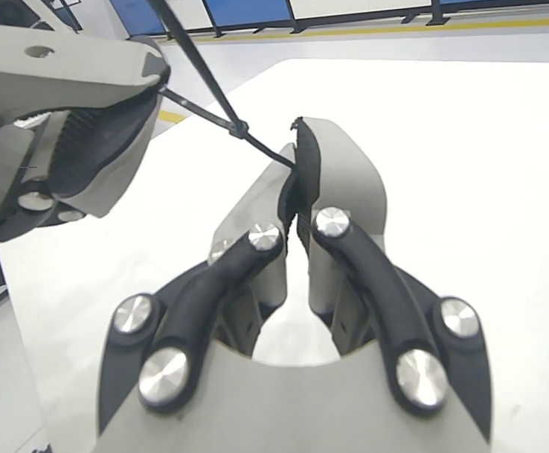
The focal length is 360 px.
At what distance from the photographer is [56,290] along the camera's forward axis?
0.37 m

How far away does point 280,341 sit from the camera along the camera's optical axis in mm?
256

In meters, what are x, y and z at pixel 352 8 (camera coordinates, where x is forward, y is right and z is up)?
(2.380, 0.667, 1.791)

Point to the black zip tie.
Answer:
(172, 18)

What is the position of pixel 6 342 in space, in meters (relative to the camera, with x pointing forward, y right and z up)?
(1.452, -0.974, -0.396)

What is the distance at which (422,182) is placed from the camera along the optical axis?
0.31 metres

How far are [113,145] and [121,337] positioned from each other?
0.172 ft

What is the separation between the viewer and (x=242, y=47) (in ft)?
9.57

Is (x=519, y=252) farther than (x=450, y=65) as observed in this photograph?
No

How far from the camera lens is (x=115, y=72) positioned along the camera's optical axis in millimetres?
89

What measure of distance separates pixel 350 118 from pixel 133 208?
299 millimetres

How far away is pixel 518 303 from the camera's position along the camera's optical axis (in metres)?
0.21

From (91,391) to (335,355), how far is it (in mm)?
178

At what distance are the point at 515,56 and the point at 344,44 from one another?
1160 mm

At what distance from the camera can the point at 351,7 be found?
93.70 inches

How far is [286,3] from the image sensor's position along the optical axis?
2735 mm

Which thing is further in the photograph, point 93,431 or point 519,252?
point 93,431

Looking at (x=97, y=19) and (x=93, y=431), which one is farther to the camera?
(x=97, y=19)

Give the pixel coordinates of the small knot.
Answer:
[240, 131]
